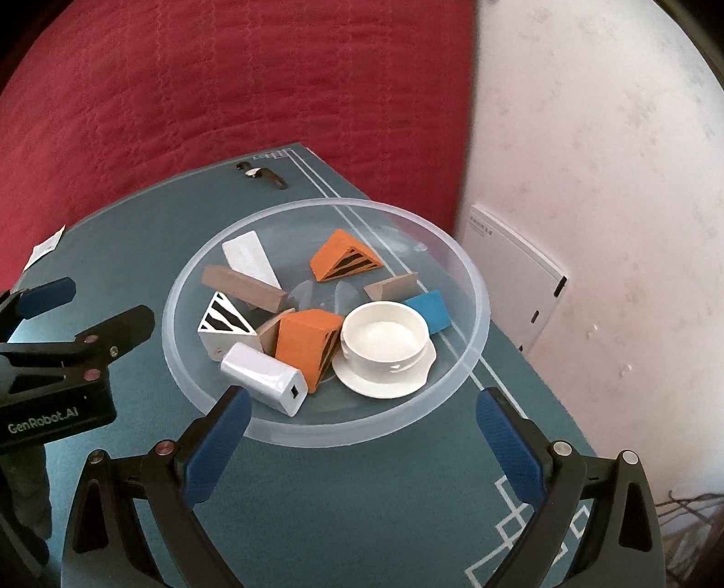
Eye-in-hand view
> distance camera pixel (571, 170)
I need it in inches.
19.0 inches.
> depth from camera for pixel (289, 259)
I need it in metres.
0.253 metres.
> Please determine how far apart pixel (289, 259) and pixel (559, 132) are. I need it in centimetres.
67.7 centimetres.
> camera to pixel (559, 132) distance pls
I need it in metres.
0.466 metres.
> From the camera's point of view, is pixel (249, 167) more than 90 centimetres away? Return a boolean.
False
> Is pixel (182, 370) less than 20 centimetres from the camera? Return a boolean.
True
